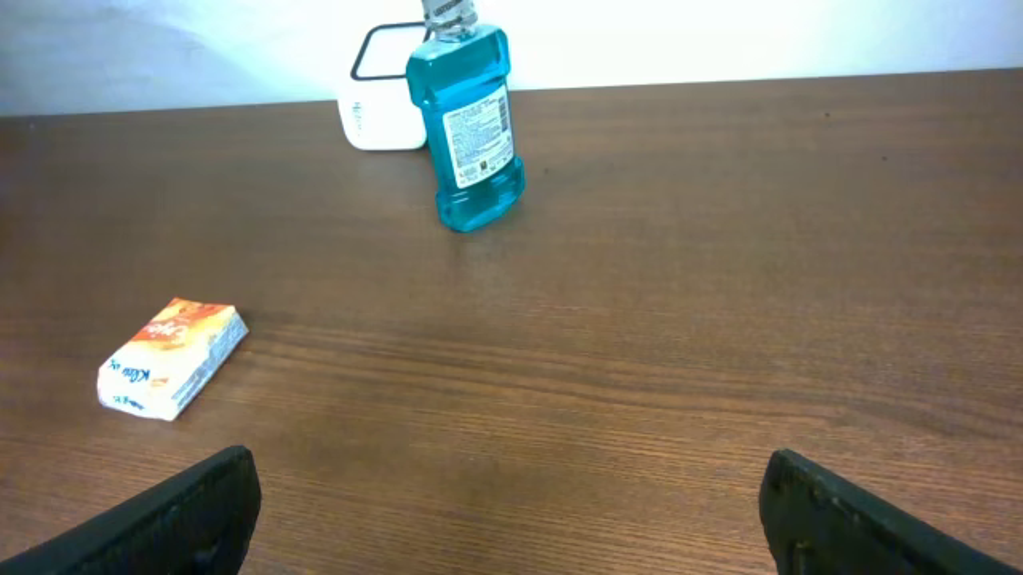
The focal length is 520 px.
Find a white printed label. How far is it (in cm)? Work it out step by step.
Location: (477, 125)
Endpoints: (474, 102), (489, 174)
Span in pixels = sqrt((489 - 474)^2 + (174 - 102)^2) = 74 px
Actual span ≈ 5.4 cm
Distance = focal length * actual span / span in pixels = 520 * 5.4 / 74 = 37.9 cm
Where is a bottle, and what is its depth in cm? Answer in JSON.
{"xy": [459, 64], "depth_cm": 33.0}
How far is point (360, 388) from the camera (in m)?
0.30
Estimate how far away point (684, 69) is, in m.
0.55
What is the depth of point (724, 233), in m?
0.36
